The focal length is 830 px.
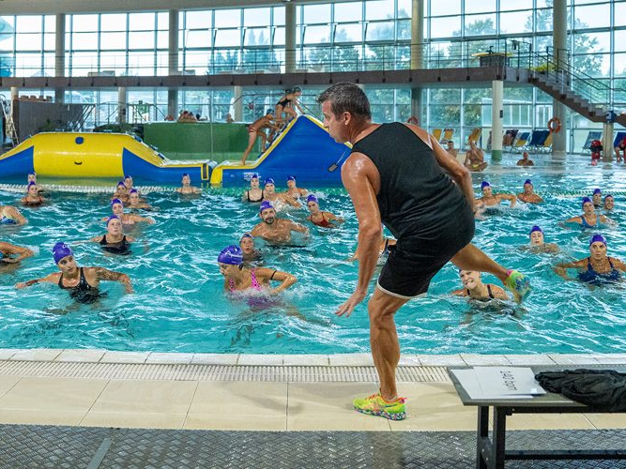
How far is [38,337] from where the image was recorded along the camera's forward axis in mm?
6315

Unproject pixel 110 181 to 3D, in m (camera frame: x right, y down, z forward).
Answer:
(-4.16, -1.09, 17.07)

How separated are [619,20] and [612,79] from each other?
196cm

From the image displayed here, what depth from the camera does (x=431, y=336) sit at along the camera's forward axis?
6377mm

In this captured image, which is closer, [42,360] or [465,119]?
[42,360]

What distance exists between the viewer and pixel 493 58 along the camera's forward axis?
25065 millimetres

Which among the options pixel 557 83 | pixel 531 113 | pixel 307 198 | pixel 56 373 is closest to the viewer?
pixel 56 373

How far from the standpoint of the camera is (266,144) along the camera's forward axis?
66.8 feet

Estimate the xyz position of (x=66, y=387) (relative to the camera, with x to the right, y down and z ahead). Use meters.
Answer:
(-1.15, 0.72, 3.89)

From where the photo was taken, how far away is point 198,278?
8446mm

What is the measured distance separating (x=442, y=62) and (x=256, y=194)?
62.5 ft

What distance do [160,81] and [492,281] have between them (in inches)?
897

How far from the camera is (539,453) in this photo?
2886 mm

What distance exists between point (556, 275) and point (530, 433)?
529 centimetres

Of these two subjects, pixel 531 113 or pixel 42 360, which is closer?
pixel 42 360

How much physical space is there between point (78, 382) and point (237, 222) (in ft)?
26.6

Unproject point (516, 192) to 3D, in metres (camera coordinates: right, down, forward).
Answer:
(3.66, -0.75, 15.01)

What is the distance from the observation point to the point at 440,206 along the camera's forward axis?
329 cm

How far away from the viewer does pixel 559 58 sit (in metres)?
28.0

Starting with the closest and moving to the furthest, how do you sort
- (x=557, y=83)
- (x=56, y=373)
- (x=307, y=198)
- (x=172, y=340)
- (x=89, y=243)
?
(x=56, y=373), (x=172, y=340), (x=89, y=243), (x=307, y=198), (x=557, y=83)

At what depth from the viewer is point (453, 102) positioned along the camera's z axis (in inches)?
1249

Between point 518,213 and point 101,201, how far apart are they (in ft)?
22.8

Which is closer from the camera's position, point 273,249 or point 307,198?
point 273,249
